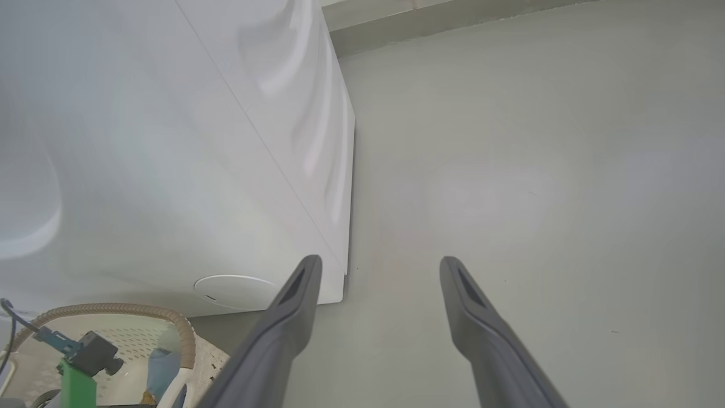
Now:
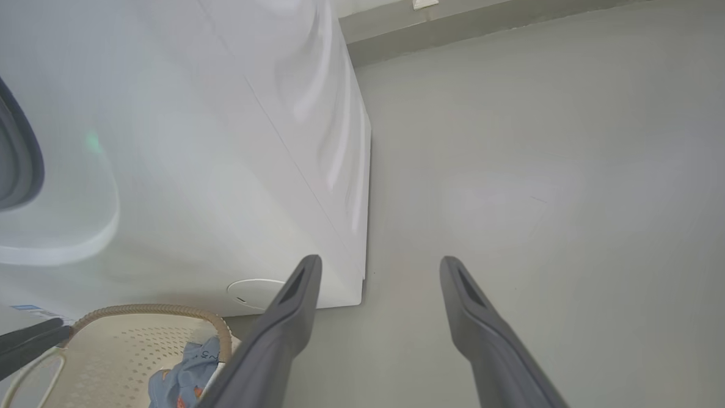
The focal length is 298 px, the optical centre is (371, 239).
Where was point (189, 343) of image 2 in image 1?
[153, 346]
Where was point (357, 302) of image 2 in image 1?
[338, 299]
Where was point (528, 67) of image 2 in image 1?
[515, 59]
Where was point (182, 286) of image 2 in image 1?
[143, 284]
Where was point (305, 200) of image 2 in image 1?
[276, 187]
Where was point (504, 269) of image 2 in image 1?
[492, 264]
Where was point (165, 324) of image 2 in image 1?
[125, 325]
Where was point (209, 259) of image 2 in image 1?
[170, 254]
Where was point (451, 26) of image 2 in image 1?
[437, 16]
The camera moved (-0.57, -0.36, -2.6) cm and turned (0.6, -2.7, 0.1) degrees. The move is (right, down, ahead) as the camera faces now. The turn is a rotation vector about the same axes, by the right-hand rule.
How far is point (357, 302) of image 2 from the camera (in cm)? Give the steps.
Same point in image 1: (338, 299)
Lens distortion: small
Without the rotation = (338, 299) rotated by (-0.6, 2.7, -0.1) degrees = (352, 302)
Shift in x = 352 − 357 = -5 px, too small to triangulate
Depth by eye ≈ 41.6 cm
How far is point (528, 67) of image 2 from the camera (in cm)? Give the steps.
Same point in image 1: (515, 59)
Lens distortion: small
Without the rotation = (515, 59) rotated by (-0.6, 2.7, -0.1) degrees = (531, 59)
Shift in y = 59 − 67 = -8 px, too small to triangulate
Depth by eye ≈ 69.6 cm
